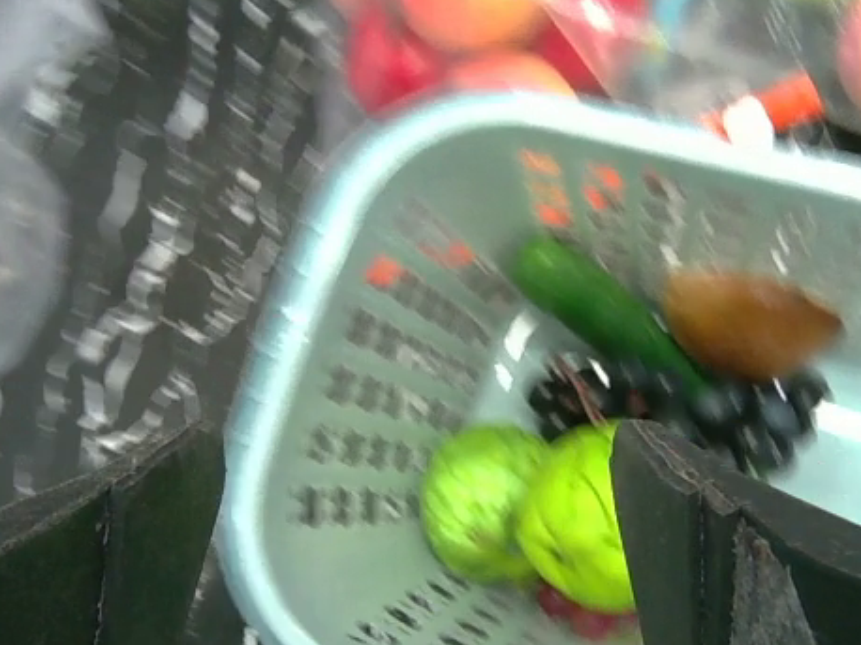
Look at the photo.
Relative to the end effector, the bumpy green fruit seen at (480, 474) falls on the right.
Measured sideways from the fingers, the position of the cucumber seen at (555, 273) is 5 cm right.
The cucumber seen at (555, 273) is at a depth of 31 cm.
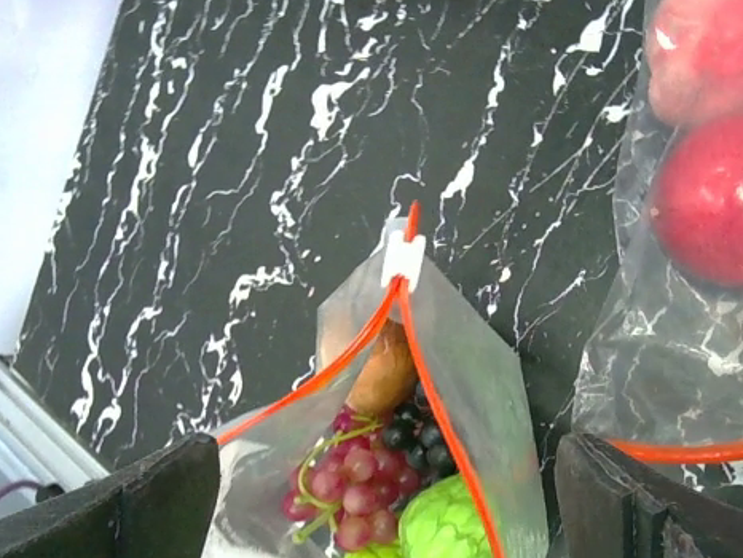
Relative to the end effector, the bumpy green fruit seen at (447, 552) falls on the right.
The bumpy green fruit seen at (447, 552) is at a depth of 28 cm.
